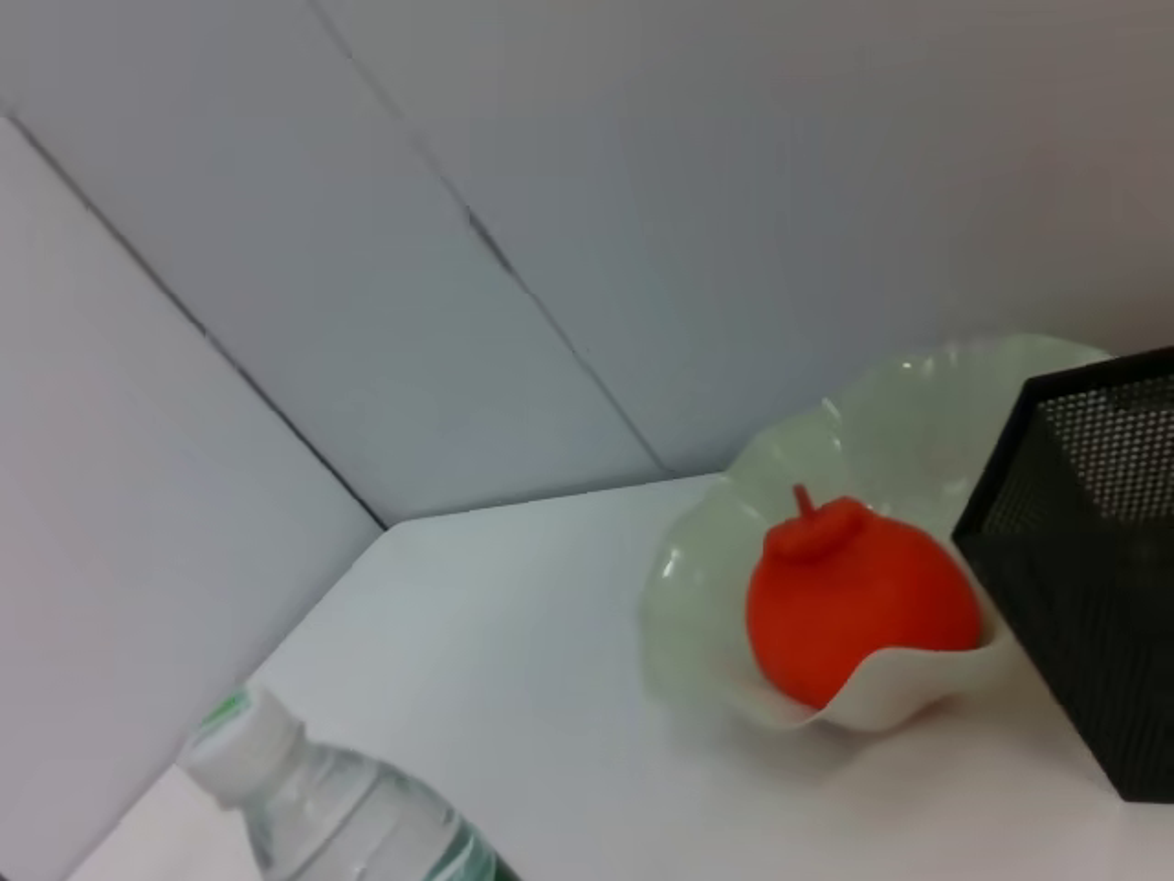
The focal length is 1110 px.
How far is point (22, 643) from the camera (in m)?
0.828
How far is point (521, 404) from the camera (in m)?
0.766
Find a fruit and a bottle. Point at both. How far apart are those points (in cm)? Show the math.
Fruit: pixel (850, 582), depth ~ 41.5 cm
Bottle: pixel (332, 815), depth ~ 34.0 cm
Difference in the image plane ~ 18.5 cm
Depth difference = 41.5 - 34.0 = 7.5 cm
Distance = sqrt(difference in the image plane**2 + depth difference**2) = sqrt(18.5**2 + 7.5**2) = 20.0 cm
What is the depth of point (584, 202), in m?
0.606
